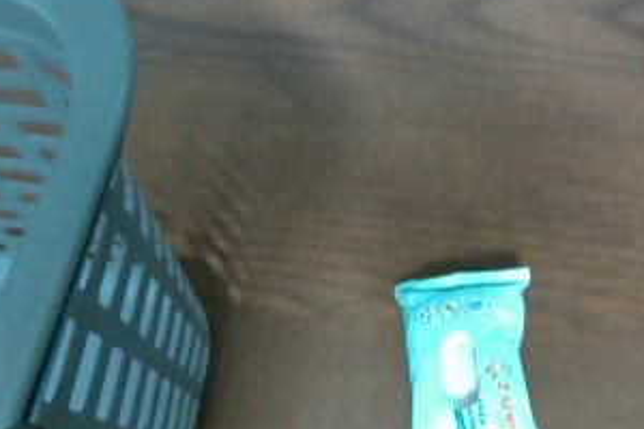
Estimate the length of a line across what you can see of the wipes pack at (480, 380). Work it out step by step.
True size ≈ 6.3 cm
Edge pixels: (413, 386), (522, 377)
Size in the image = √((522 − 413)² + (386 − 377)²) = 109 px
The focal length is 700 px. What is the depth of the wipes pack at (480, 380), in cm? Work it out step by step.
Distance from the camera = focal length × true size ÷ size in the image = 700 × 6.3 ÷ 109 = 40.5 cm
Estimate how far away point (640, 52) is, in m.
0.526
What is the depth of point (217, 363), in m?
0.451
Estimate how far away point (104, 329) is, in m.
0.253
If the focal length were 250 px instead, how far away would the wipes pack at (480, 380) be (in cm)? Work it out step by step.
Distance from the camera = focal length × true size ÷ size in the image = 250 × 6.3 ÷ 109 = 14.4 cm
